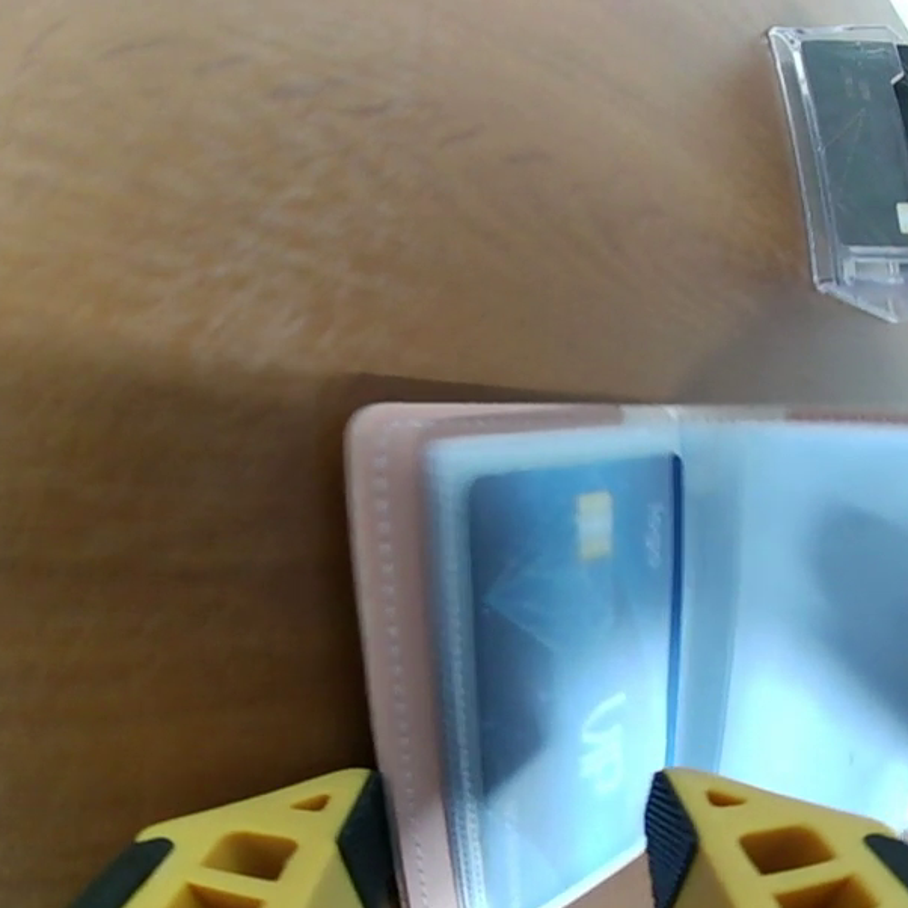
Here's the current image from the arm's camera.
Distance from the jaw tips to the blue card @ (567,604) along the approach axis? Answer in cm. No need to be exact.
Still 2 cm.
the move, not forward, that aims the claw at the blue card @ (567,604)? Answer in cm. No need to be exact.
Move 0 cm right and 2 cm up to align with the blue card @ (567,604).
